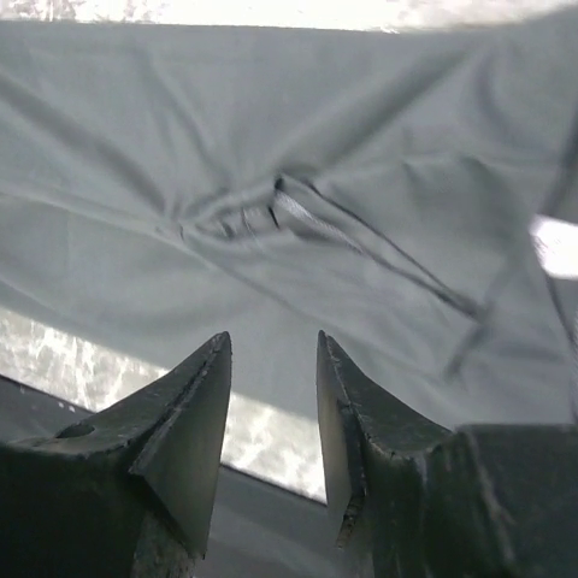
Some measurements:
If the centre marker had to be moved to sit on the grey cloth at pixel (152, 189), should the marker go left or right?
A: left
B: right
A: left
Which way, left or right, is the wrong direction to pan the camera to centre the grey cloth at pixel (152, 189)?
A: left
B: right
B: right
